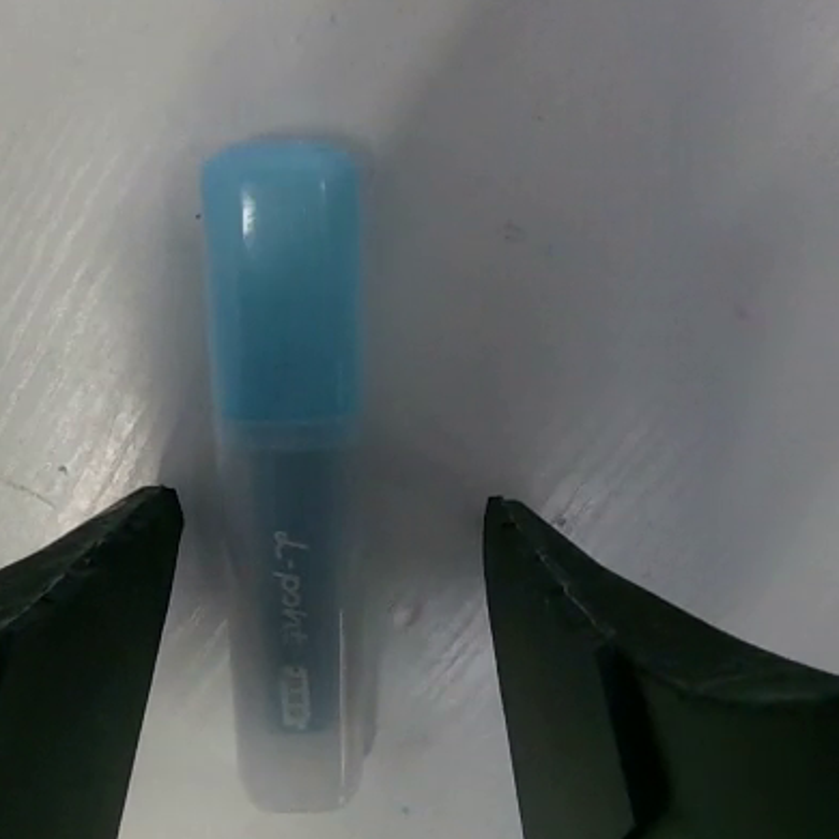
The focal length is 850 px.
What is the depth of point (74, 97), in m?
0.134
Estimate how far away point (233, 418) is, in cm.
13.2
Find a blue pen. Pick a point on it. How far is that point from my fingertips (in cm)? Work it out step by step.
Where the fingertips would meet: pixel (324, 513), depth ≈ 14.9 cm
Blue pen: pixel (280, 196), depth ≈ 12.1 cm
Forward = object depth - fingertip depth = 12.1 - 14.9 = -2.8 cm
Right of the fingertips ≈ -0.5 cm
Down from the fingertips ≈ -4.8 cm
Straight-line distance = √(forward² + right² + down²) = √((-2.8)² + (-0.5)² + (-4.8)²) = 5.6 cm
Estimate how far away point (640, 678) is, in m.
0.071
